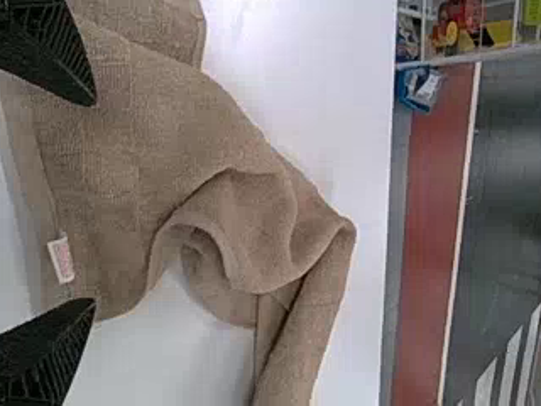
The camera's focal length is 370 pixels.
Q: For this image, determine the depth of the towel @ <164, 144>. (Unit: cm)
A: 23.8 centimeters
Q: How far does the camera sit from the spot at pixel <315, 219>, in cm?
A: 33.8 centimeters
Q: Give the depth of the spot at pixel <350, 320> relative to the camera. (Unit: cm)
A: 47.6 centimeters
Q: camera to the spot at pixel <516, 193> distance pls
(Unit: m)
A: 3.813 meters
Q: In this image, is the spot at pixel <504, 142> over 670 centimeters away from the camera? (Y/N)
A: N
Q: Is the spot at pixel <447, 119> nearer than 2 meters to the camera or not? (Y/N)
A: N
